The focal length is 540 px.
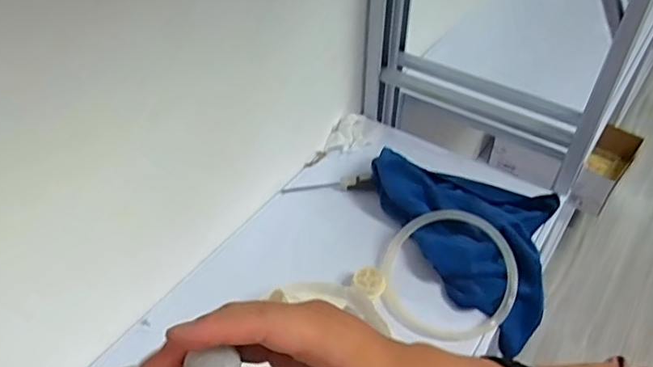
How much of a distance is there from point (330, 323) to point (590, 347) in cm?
181.0

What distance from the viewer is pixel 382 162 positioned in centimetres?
88.9

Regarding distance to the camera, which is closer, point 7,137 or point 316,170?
point 7,137

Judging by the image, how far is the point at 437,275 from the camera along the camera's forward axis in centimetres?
78.1

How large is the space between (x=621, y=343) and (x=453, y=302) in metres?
1.422

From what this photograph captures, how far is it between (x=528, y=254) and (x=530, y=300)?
6.7 centimetres

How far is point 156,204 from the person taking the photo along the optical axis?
38.48 inches

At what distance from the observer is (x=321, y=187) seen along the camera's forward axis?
3.075ft

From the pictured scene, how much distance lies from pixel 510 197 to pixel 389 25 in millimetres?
392

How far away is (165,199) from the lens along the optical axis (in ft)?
3.231

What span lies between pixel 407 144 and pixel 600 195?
4.417 feet

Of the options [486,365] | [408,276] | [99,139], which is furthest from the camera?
[99,139]

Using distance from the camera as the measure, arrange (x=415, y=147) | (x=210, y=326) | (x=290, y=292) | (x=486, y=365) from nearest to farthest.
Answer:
(x=210, y=326) → (x=486, y=365) → (x=290, y=292) → (x=415, y=147)

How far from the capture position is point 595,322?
1861mm

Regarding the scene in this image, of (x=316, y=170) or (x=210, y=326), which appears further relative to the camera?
(x=316, y=170)

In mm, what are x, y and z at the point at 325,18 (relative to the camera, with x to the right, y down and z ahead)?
(-2, -294, 978)

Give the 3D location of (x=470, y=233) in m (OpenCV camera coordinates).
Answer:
(0.211, 0.072, 0.791)

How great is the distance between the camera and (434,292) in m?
0.776

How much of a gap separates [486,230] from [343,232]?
0.745ft

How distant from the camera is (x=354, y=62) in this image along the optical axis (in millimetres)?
1038

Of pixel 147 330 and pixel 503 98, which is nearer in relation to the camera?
pixel 147 330

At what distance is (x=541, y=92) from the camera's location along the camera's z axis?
2.306 metres

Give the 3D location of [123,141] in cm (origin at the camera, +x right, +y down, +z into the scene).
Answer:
(-34.1, -7.0, 91.4)
